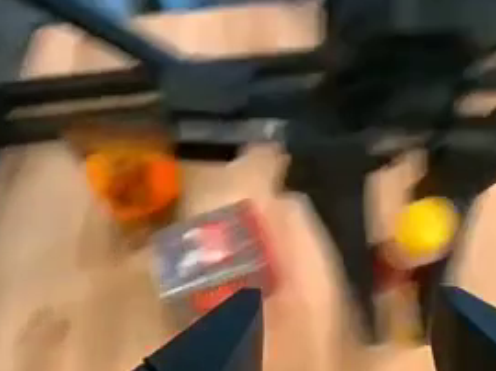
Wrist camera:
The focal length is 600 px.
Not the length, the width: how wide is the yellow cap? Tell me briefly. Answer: The width across the yellow cap works out to 2.0 cm.
